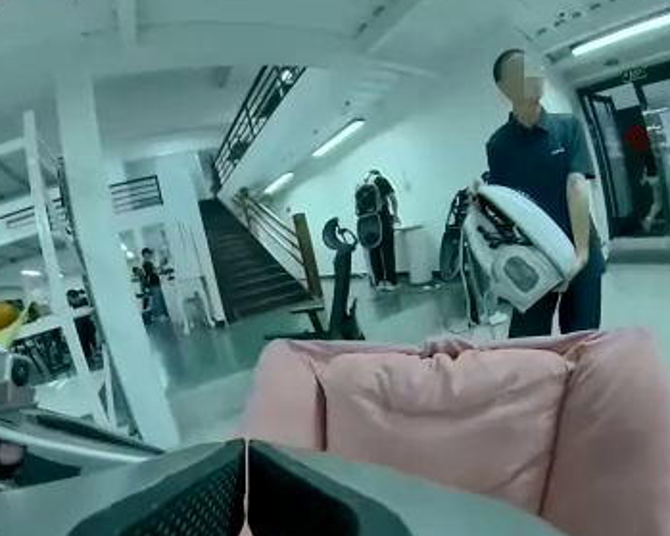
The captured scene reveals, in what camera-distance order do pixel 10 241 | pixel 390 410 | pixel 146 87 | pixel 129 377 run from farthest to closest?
pixel 146 87 → pixel 129 377 → pixel 10 241 → pixel 390 410

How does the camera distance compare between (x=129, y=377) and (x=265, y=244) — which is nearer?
(x=129, y=377)

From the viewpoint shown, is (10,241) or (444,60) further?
(444,60)

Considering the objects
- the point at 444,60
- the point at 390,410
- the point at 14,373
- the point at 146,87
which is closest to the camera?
the point at 14,373

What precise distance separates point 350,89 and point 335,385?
4.06 m

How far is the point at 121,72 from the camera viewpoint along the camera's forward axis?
4.815ft

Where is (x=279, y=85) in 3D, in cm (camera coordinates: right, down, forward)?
(-62.4, -248.0, 362.9)

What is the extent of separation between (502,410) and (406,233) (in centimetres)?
368.5

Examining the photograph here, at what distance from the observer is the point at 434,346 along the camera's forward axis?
48.6 cm

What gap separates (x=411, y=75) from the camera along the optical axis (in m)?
3.62

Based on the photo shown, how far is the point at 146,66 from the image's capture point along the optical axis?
1559 mm

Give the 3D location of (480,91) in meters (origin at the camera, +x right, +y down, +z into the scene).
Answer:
(1.683, -1.928, 3.034)

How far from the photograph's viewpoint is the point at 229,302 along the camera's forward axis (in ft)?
12.82

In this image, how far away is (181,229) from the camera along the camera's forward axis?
3.68m

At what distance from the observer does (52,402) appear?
92.2 cm

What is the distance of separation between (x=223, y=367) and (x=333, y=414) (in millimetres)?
1973

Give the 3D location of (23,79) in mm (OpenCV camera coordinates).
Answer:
(-1946, -1417, 1085)

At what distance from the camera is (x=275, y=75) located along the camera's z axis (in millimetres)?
3594

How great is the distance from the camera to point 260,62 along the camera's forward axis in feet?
6.77

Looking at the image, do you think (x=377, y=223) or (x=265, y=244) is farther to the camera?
(x=265, y=244)

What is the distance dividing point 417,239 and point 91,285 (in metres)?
3.63

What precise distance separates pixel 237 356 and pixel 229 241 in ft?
8.60

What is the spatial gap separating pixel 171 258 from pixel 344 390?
12.810ft
